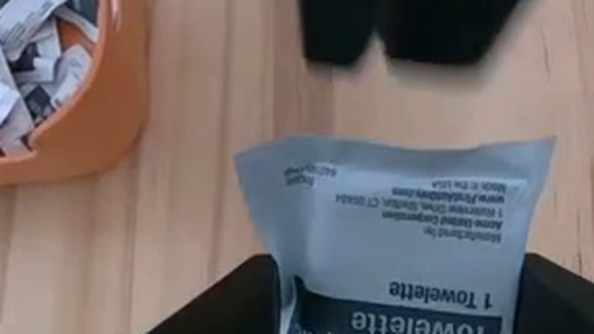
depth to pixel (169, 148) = 30.8 centimeters
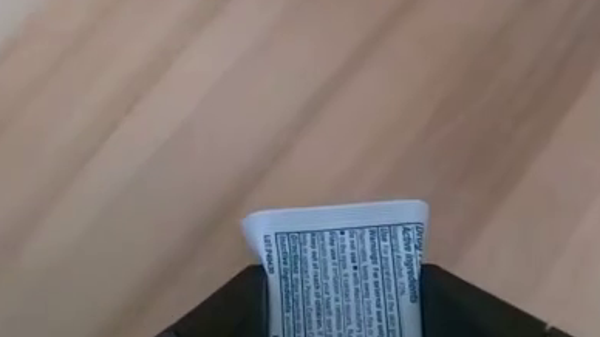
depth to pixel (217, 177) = 11.9 centimeters
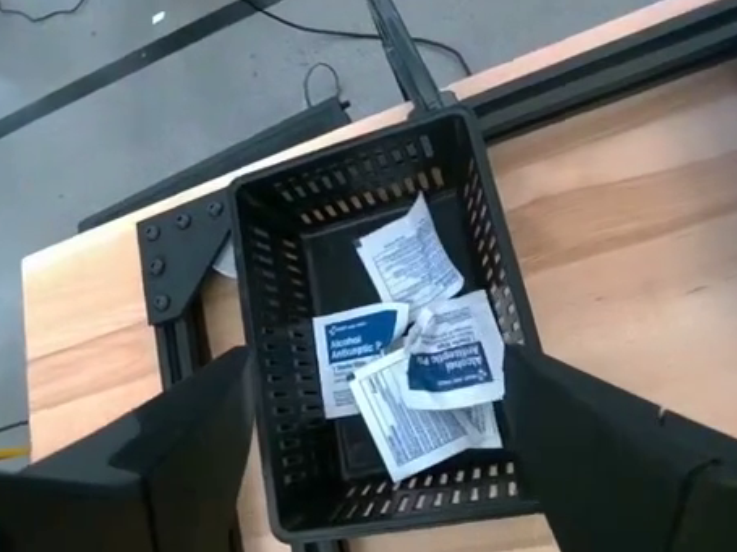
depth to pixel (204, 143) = 135.9 centimeters
